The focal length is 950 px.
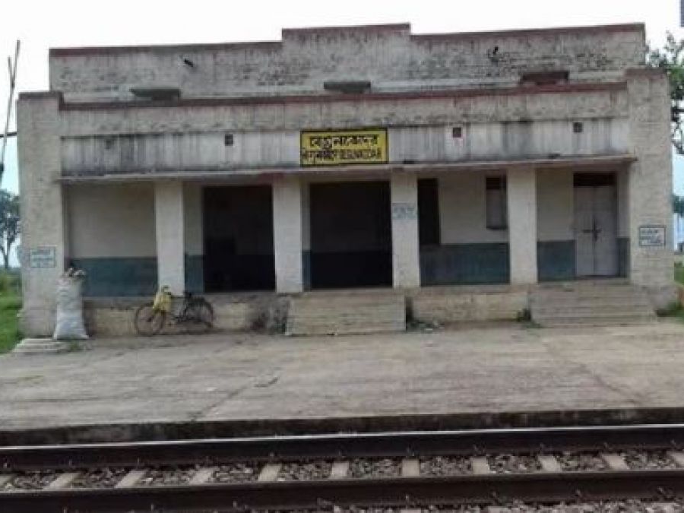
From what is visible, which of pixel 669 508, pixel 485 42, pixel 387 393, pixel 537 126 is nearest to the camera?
pixel 669 508

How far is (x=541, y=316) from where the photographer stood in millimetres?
20741

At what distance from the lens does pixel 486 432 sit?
8.59 m

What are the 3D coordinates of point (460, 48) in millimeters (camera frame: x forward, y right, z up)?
(25693, 3233, 5659)

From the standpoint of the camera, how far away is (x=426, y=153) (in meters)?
21.9

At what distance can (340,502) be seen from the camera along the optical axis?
7.37m

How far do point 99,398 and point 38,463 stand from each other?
143 inches

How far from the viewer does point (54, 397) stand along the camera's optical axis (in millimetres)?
12496

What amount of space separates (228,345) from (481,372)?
298 inches

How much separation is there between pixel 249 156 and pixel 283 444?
14.3 meters

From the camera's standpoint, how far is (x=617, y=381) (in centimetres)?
1176

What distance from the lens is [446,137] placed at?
862 inches

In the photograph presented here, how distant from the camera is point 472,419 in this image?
9.49 m

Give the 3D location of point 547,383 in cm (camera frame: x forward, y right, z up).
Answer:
(1182, 258, -159)

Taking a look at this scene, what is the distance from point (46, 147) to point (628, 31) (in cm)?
1537

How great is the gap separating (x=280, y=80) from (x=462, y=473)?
763 inches

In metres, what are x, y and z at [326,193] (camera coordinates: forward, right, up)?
(24.92, -0.41, 1.66)

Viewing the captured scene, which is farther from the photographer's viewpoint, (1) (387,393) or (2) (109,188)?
(2) (109,188)

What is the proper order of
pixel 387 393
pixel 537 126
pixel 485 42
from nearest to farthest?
pixel 387 393, pixel 537 126, pixel 485 42

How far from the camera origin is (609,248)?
23.8m

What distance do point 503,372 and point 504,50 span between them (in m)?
14.8

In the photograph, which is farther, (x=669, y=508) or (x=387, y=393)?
(x=387, y=393)
